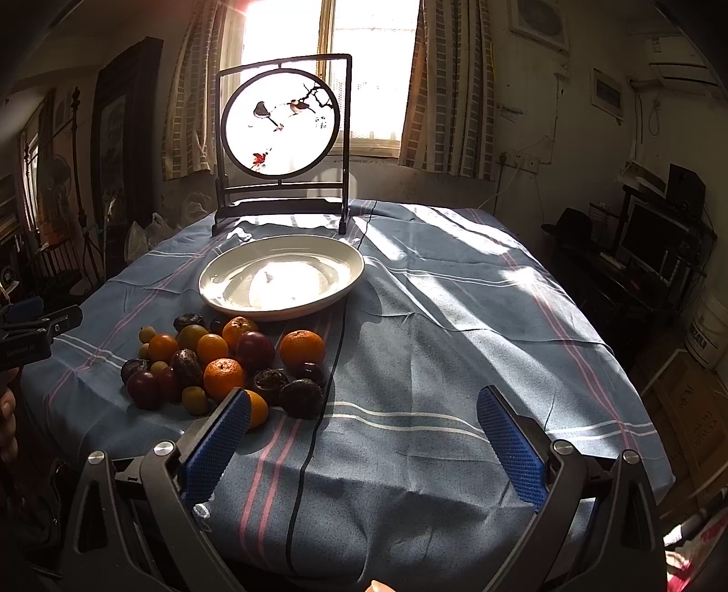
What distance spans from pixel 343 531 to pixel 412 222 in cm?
72.9

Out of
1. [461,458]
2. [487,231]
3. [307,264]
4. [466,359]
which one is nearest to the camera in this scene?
[461,458]

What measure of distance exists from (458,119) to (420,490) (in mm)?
1259

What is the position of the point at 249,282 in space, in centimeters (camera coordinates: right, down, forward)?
(-18.6, -4.5, 41.8)

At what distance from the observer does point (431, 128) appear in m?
0.96

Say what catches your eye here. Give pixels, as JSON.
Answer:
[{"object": "thin black cable", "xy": [315, 431]}]

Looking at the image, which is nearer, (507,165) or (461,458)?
(461,458)

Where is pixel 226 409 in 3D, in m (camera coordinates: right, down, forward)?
(-0.052, 0.037, 0.090)

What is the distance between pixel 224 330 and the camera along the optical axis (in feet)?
0.94

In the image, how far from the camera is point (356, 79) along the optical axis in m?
1.03

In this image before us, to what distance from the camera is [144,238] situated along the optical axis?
1.06 metres

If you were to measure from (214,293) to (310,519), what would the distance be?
1.101ft

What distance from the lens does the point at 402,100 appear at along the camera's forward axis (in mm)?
1078

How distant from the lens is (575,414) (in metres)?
0.22

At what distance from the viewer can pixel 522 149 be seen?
107.5 cm

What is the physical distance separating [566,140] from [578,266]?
0.73 meters

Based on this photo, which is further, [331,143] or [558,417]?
[331,143]

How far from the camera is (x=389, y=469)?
0.17m
